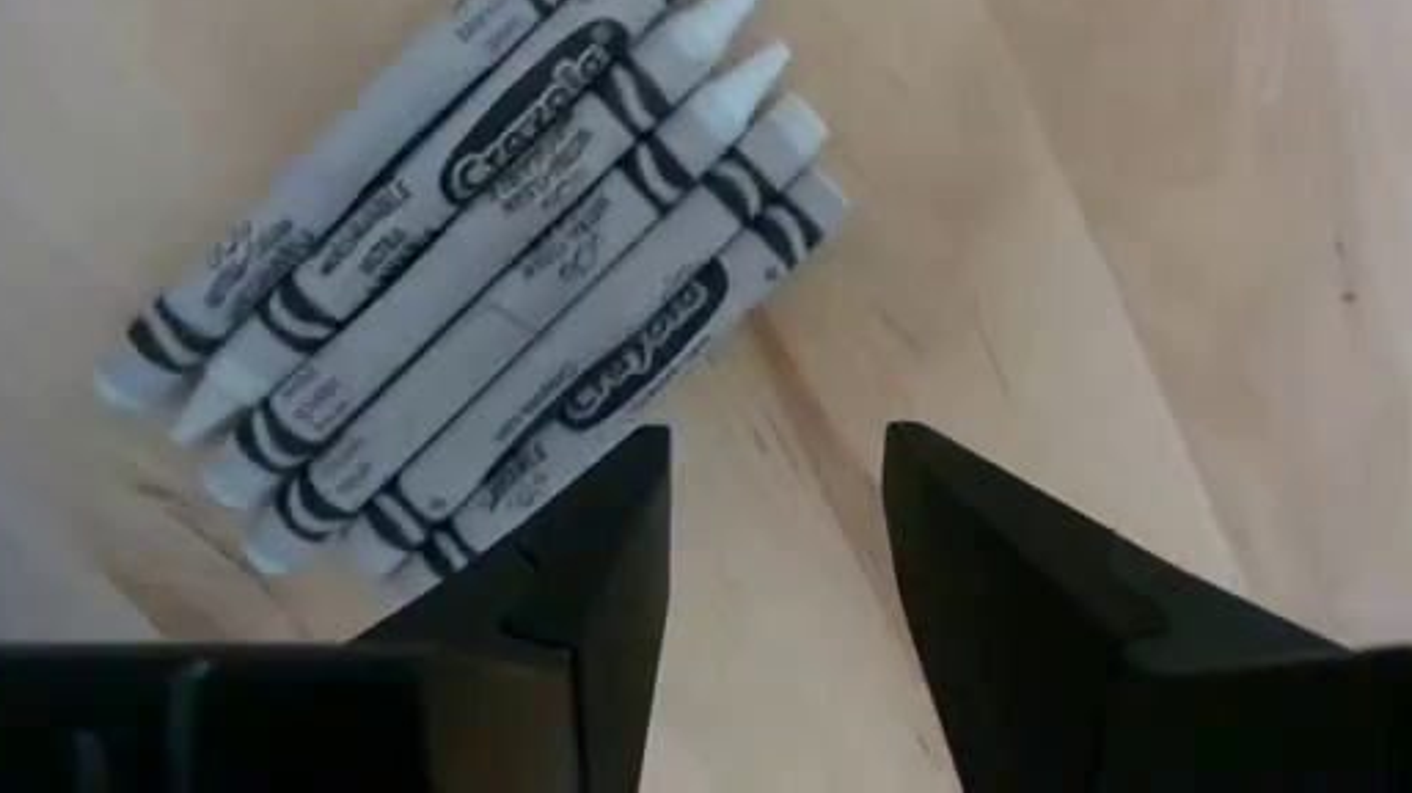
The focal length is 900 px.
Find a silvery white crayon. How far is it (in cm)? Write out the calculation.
Location: (439, 480)
Opposite edges: (402, 513), (812, 114)
Span in the image = sqrt((812 - 402)^2 + (513 - 114)^2) = 572 px
True span ≈ 7.3 cm
Depth = focal length * true span / span in the image = 900 * 7.3 / 572 = 11.5 cm
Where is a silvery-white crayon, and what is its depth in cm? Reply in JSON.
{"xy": [180, 326], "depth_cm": 10.4}
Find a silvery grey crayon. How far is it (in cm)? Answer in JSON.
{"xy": [595, 411], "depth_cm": 11.4}
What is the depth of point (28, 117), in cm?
10.1
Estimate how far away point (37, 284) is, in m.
0.105
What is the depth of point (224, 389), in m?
0.106
